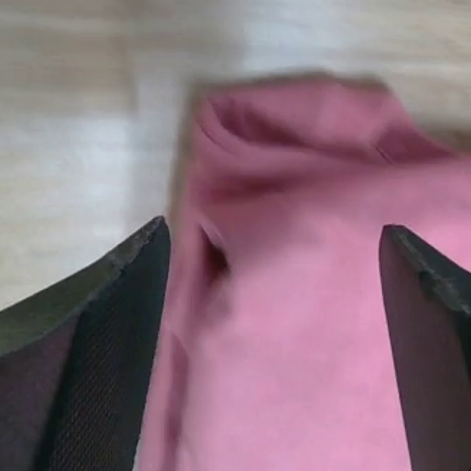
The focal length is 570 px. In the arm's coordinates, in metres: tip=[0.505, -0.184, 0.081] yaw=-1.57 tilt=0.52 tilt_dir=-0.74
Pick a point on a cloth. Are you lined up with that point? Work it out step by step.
Cloth: at (272, 402)
Where the gripper would land: (227, 145)
Offset right in the picture ≈ 0.012 m
Offset up in the picture ≈ -0.127 m
Picture right, in the arm's axes = (cos(yaw), sin(yaw)) = (cos(-1.57), sin(-1.57)) = (0.001, -1.000)
Picture up, in the arm's axes = (-sin(yaw), cos(yaw)) = (1.000, 0.001)
Move = offset right * picture right + offset up * picture up = 0.012 * (0.001, -1.000) + (-0.127) * (1.000, 0.001) = (-0.127, -0.012) m
Target = tip + move = (0.505, -0.184) + (-0.127, -0.012) = (0.378, -0.196) m
Length of the move = sqrt((-0.127)^2 + (-0.012)^2) = 0.128 m
Lined up (within 0.02 m)? 0.128 >= 0.02, so no
